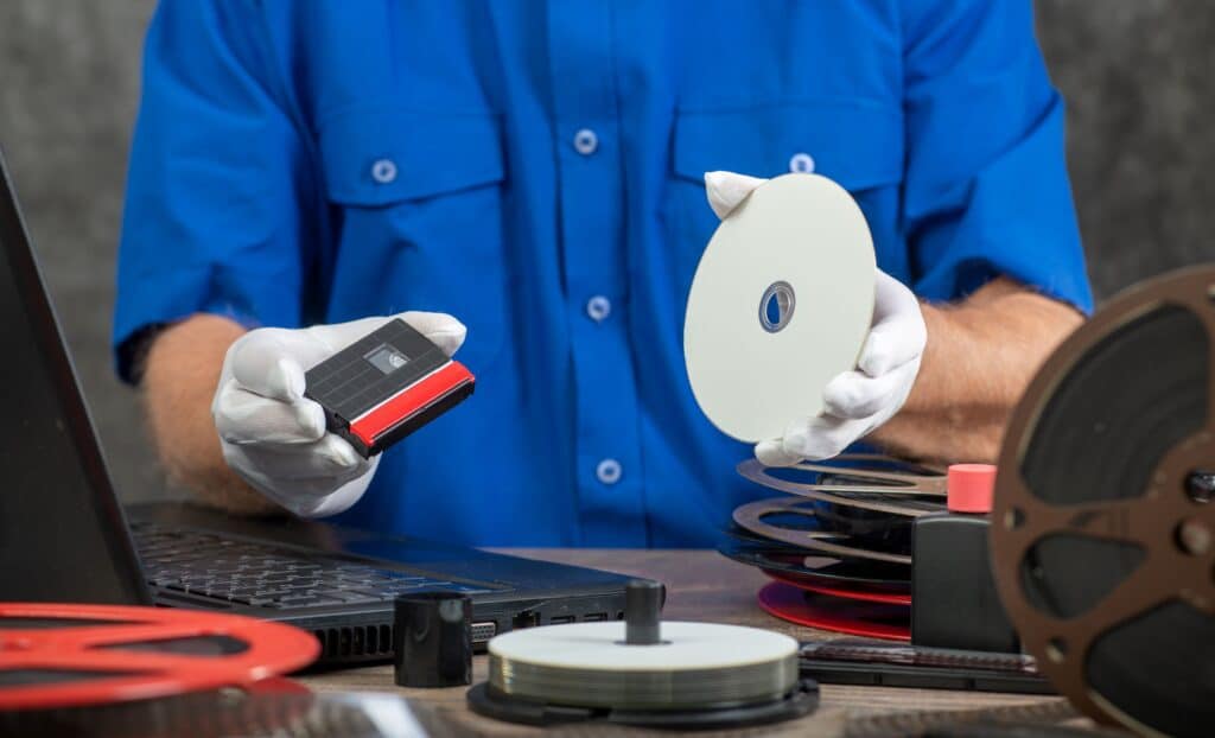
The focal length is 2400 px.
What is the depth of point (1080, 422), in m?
0.802
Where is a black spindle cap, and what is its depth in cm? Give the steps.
Location: (433, 640)
Edge pixels: (431, 686), (436, 592)
Size in the image = sqrt((436 - 431)^2 + (686 - 592)^2) = 94 px
Physical size ≈ 3.6 cm
Distance from the camera = focal length * physical size / size in the image = 2400 * 3.6 / 94 = 91.9 cm
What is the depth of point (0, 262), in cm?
91.9
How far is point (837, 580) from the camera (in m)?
1.060
